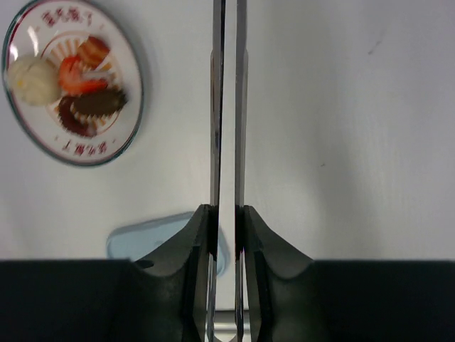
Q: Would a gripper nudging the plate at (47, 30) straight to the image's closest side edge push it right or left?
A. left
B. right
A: A
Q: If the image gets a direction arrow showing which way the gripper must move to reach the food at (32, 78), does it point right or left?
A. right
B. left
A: B
